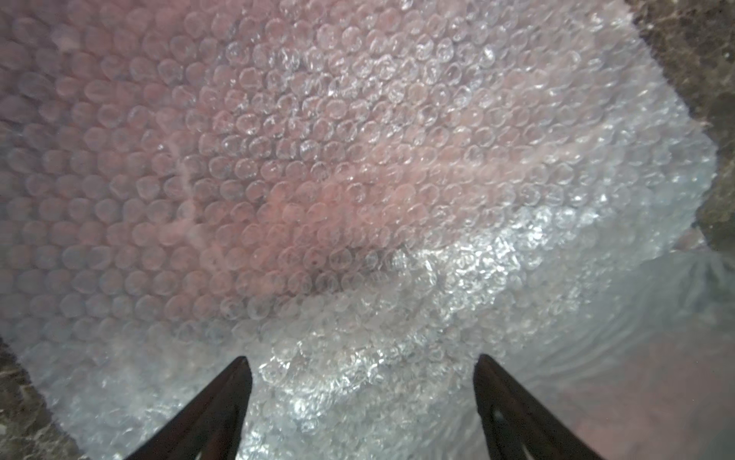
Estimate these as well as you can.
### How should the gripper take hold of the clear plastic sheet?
Pinch a loose edge or fold gently, so that the sheet doesn't tear and its bubbles don't pop.

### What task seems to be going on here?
The gripper seems to be handling bubble wrap, perhaps to wrap or unwrap something, though the photo alone doesn't make the goal certain.

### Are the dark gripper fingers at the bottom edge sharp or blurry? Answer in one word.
Blurry

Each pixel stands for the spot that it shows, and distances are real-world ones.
### distance the point at (x=315, y=151) and the point at (x=438, y=96)
Round it. Tell me briefly.
About 0.06 m apart.

### Find the depth of the bubble wrap at (x=317, y=159). Round it. Answer in a sentence.
The camera is 0.12 m from the bubble wrap at (x=317, y=159).

### how far away is the point at (x=416, y=252) from the camera in this shot
Round it. Tell me briefly.
Somewhere near 0.13 m.

### am i right that the point at (x=315, y=151) is further from camera than the point at (x=591, y=430)
Answer yes or no.
no

